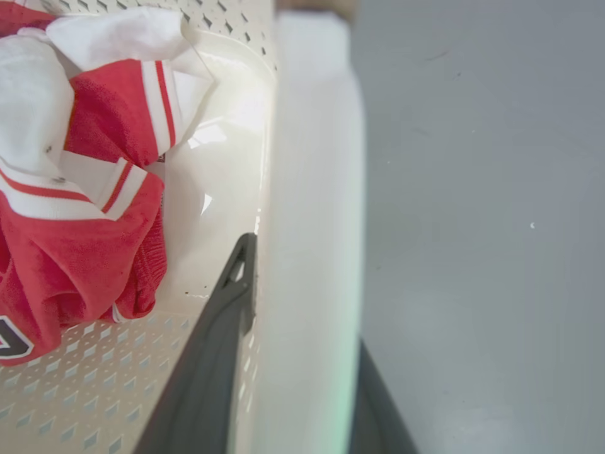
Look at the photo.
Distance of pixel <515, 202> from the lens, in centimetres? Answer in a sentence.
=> Pixel <515, 202> sits 21.5 centimetres from the camera.
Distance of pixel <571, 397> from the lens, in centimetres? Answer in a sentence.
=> Pixel <571, 397> sits 25.3 centimetres from the camera.
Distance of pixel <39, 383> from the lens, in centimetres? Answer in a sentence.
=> Pixel <39, 383> sits 15.7 centimetres from the camera.
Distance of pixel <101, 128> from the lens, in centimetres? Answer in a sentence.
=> Pixel <101, 128> sits 17.4 centimetres from the camera.
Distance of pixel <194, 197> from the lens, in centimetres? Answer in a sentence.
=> Pixel <194, 197> sits 22.4 centimetres from the camera.
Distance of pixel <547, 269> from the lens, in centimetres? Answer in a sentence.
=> Pixel <547, 269> sits 22.7 centimetres from the camera.
